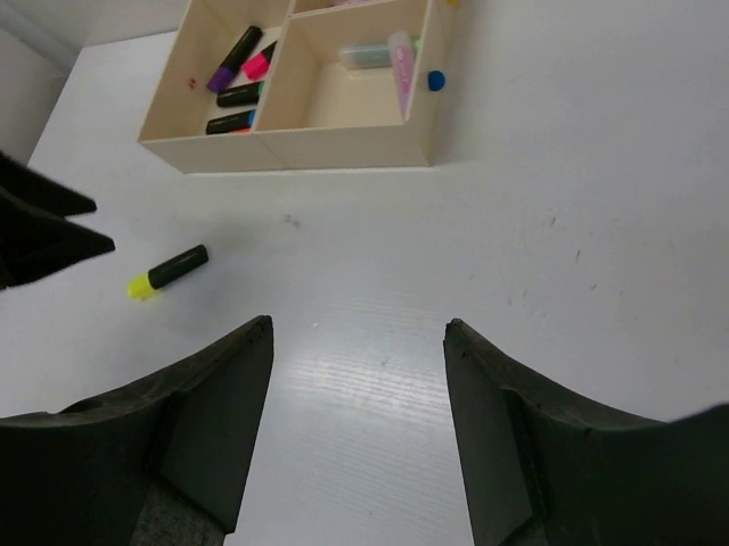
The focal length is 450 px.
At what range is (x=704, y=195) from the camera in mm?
342

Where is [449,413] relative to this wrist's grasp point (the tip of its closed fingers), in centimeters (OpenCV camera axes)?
(6.6, 9.6, 20.8)

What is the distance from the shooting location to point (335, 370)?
15.99 inches

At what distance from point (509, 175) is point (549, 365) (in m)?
0.17

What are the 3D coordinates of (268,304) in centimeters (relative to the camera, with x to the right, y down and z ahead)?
(-10.9, 3.5, 45.8)

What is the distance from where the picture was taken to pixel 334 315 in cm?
42.6

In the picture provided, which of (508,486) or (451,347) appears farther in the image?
(451,347)

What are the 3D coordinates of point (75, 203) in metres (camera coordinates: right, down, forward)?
(-0.280, -0.063, 0.414)

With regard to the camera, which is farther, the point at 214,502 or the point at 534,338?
the point at 534,338

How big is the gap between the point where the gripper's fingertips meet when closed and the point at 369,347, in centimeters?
25.7

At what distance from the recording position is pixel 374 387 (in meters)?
0.39

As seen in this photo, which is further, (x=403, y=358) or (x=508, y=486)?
(x=403, y=358)

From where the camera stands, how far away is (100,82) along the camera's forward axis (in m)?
0.72

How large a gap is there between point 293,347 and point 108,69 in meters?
0.62

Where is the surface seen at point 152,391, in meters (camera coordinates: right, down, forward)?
(-0.042, 0.023, 0.084)

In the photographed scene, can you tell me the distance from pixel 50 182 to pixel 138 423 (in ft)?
1.40

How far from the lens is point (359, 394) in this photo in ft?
1.28

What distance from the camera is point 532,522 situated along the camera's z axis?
7.0 cm

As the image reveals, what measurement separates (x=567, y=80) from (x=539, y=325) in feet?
0.78

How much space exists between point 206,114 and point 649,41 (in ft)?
1.67

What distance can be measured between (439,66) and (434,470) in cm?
37.6

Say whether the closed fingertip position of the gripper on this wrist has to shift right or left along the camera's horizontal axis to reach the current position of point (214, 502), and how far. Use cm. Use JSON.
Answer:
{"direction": "left", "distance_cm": 2.9}

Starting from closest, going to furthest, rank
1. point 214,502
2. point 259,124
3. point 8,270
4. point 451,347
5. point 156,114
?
1. point 214,502
2. point 451,347
3. point 8,270
4. point 259,124
5. point 156,114

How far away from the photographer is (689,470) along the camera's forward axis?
1.50 inches

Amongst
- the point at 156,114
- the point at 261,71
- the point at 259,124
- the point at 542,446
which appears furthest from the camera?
the point at 261,71

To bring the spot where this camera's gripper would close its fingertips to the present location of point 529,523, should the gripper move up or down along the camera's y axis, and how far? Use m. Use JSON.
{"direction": "down", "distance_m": 0.021}

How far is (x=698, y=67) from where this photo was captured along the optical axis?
376mm
